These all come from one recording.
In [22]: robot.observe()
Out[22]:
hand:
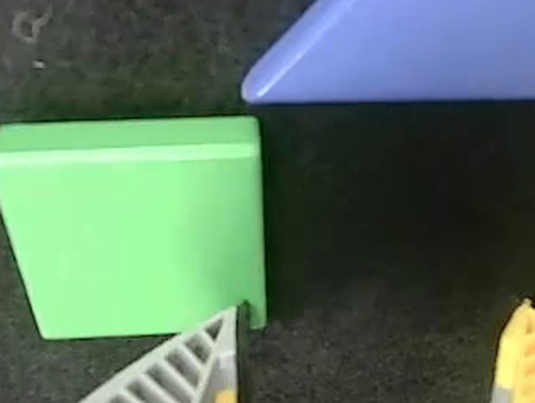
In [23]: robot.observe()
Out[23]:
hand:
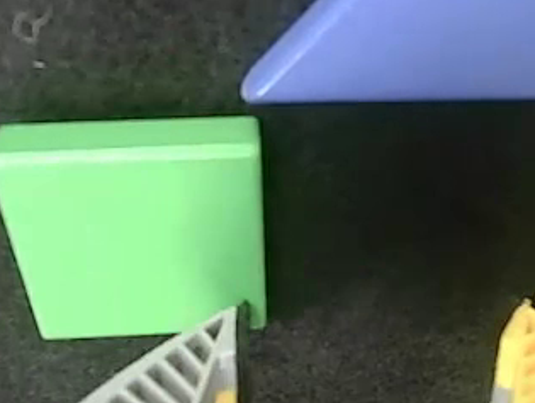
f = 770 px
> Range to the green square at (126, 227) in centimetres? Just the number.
10.8
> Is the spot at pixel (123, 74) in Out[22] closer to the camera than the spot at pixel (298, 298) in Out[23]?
Yes.
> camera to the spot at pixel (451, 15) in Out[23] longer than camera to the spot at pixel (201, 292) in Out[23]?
No.
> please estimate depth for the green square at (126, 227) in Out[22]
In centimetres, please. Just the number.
10.8
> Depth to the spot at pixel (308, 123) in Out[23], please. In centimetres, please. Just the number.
10.7
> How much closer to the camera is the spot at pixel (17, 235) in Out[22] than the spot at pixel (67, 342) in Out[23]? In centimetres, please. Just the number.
2.3
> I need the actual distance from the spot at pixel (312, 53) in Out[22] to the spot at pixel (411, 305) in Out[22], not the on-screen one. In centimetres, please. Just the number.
5.0
